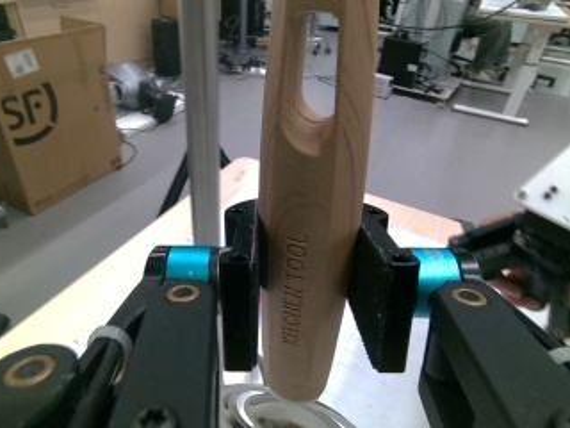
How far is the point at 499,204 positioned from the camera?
1891 mm

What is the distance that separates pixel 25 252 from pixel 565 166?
5.167 feet

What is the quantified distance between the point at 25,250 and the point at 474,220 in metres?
1.838

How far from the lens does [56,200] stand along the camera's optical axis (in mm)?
1602

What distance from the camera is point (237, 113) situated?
2.553m

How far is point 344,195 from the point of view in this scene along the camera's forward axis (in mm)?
87

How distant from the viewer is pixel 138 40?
9.269 feet

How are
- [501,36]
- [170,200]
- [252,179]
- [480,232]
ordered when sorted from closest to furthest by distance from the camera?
1. [480,232]
2. [252,179]
3. [170,200]
4. [501,36]

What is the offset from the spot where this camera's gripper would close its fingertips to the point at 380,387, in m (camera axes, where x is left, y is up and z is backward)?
(-0.094, -0.172, -0.289)

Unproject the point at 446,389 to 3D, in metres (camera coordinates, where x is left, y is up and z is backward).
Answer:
(-0.031, -0.034, -0.076)

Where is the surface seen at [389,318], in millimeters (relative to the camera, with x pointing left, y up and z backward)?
(-21, -22, -81)

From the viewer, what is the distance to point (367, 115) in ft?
0.270

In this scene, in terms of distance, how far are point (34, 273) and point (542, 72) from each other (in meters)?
4.330

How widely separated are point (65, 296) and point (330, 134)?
489mm

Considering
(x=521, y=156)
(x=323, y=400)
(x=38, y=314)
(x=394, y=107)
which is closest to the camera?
(x=323, y=400)

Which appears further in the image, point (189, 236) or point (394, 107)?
point (394, 107)

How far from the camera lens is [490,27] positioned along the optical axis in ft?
11.213

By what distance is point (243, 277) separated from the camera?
80 millimetres

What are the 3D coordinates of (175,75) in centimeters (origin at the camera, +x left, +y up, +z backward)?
(86.9, 109.2, -300.9)

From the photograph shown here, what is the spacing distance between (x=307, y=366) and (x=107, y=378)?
66 millimetres

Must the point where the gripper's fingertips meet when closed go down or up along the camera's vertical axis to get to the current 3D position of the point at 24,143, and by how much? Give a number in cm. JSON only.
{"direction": "up", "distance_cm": 27.1}

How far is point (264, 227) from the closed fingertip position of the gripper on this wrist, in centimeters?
2.2

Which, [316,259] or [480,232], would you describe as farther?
[480,232]

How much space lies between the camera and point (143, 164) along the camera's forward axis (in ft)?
6.329

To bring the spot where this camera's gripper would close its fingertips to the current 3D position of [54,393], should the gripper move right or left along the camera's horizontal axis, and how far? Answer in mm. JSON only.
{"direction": "left", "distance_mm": 35}

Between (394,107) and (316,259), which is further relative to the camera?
(394,107)

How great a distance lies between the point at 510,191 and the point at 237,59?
2394mm
